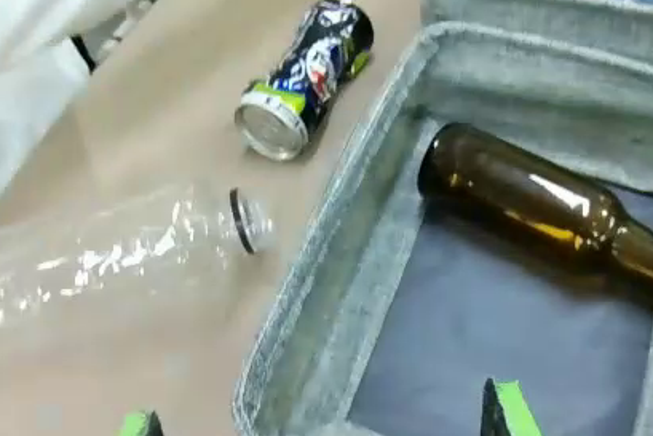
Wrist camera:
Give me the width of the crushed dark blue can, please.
Approx. 5.0 cm

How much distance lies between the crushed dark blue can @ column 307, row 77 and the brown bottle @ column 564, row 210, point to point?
Approx. 20.1 cm

